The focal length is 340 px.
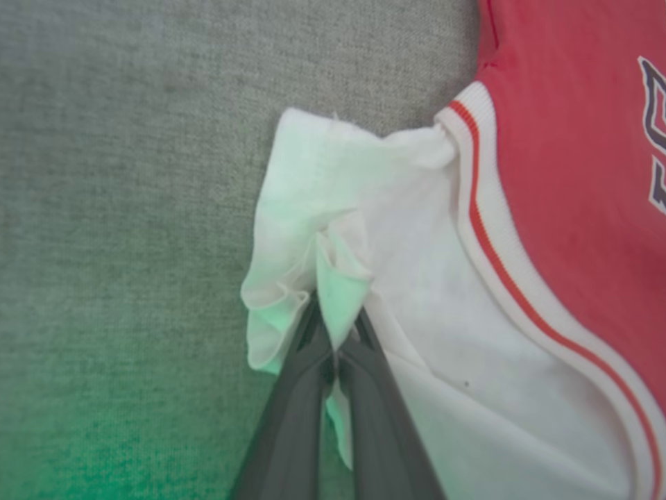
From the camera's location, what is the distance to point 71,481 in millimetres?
79

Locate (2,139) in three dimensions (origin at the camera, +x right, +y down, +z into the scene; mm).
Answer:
(-77, -25, 76)

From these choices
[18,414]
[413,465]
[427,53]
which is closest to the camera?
[413,465]

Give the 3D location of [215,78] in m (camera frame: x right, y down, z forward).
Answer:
(-0.031, -0.045, 0.088)

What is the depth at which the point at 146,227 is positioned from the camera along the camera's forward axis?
0.273ft

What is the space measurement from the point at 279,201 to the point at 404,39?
2.54 inches

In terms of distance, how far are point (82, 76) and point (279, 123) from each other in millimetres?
48

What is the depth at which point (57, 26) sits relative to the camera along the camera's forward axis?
0.261 feet

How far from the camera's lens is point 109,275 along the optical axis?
82 mm

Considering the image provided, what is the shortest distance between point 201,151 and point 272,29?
0.04 metres

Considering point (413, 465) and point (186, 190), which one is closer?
point (413, 465)

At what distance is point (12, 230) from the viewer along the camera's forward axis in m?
0.08

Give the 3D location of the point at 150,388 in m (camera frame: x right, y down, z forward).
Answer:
(-0.044, 0.034, 0.084)

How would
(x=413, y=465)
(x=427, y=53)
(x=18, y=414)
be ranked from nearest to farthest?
(x=413, y=465) < (x=18, y=414) < (x=427, y=53)

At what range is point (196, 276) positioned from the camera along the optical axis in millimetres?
86

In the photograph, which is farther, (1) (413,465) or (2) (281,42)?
(2) (281,42)

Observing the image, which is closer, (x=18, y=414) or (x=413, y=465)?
(x=413, y=465)

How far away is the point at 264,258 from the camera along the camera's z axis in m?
0.09

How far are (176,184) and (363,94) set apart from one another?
5.7 centimetres

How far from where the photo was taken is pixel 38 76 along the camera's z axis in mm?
78

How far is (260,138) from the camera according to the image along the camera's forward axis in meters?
0.09
